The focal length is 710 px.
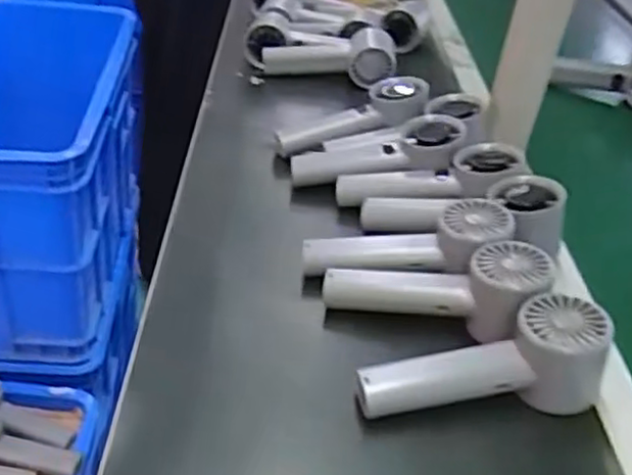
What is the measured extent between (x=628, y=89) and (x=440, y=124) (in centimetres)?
37.1

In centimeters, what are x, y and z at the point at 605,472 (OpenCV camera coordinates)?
(17.2, 14.0, 42.8)

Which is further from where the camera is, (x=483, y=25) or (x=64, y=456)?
(x=483, y=25)

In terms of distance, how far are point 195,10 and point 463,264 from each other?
0.984 m

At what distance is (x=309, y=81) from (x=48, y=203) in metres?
0.348

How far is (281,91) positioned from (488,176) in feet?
1.177

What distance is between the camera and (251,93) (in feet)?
2.865

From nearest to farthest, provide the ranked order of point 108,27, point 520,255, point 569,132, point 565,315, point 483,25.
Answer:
point 565,315 < point 520,255 < point 569,132 < point 108,27 < point 483,25

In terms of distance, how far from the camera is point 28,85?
47.91 inches

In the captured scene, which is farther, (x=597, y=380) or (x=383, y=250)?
(x=383, y=250)

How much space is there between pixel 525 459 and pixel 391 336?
12.4 centimetres

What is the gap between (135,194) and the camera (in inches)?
52.12

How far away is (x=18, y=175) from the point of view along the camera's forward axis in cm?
79.2

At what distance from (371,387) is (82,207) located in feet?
1.726

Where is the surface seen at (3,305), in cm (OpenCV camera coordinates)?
(-41.4, 9.0, 91.9)

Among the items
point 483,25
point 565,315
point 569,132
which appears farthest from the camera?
point 483,25

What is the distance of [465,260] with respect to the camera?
20.43 inches

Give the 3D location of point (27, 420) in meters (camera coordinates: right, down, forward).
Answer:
(-0.377, 0.238, 0.903)

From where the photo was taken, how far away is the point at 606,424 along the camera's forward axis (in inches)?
17.76

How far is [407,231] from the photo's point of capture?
57.5 centimetres

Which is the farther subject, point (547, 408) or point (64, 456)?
point (64, 456)

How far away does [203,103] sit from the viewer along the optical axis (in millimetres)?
801

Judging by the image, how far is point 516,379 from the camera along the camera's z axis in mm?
448
